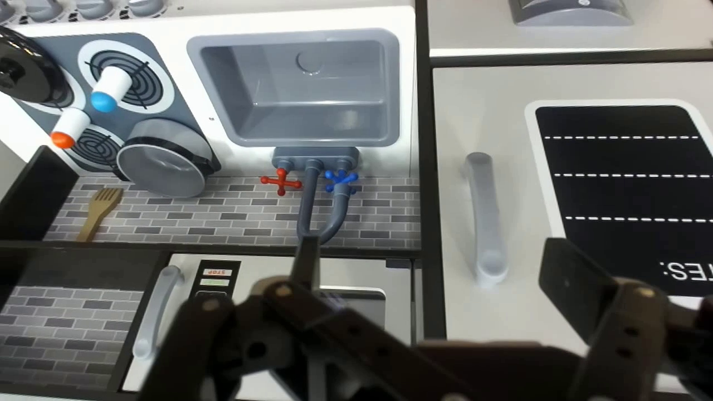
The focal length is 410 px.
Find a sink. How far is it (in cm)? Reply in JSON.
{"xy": [303, 137], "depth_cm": 59.8}
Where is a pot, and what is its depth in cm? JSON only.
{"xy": [167, 161], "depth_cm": 60.2}
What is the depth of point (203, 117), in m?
0.589
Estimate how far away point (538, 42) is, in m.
0.383
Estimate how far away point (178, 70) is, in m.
0.524
